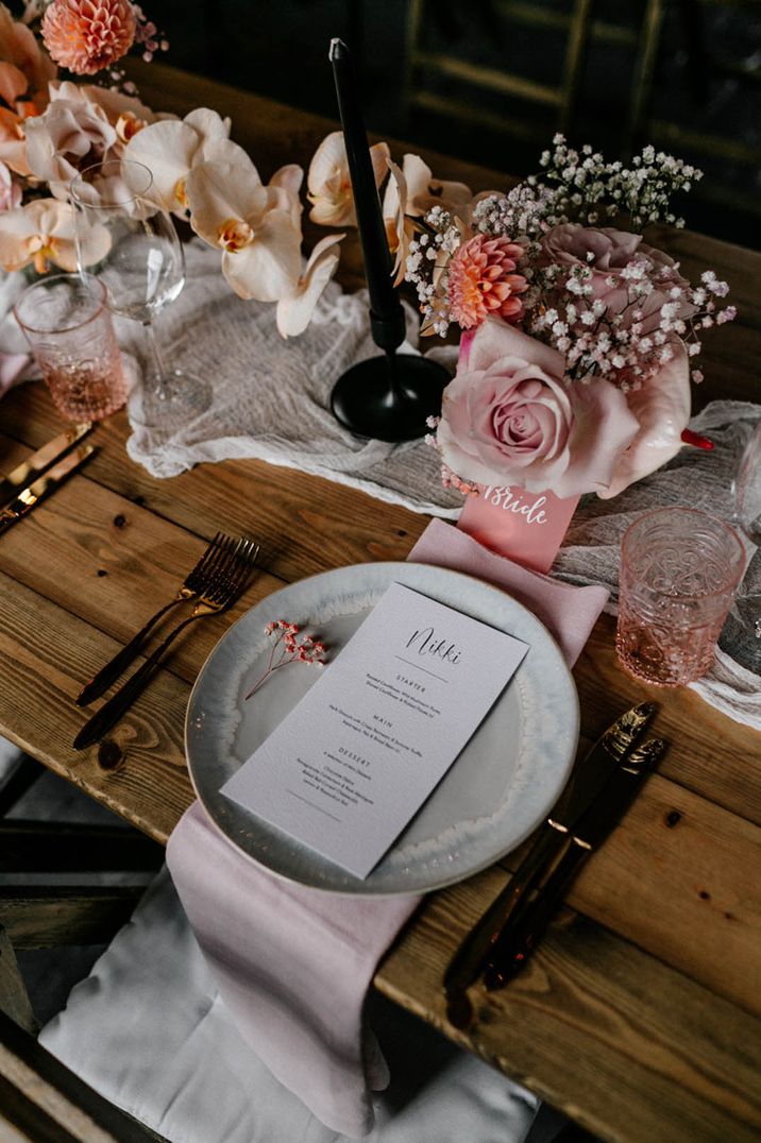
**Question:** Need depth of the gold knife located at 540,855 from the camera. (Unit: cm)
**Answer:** 91.2 centimeters or so.

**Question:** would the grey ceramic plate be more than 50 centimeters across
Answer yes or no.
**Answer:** no

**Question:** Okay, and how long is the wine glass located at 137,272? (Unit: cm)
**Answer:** I'd put the wine glass located at 137,272 at 20.6 centimeters.

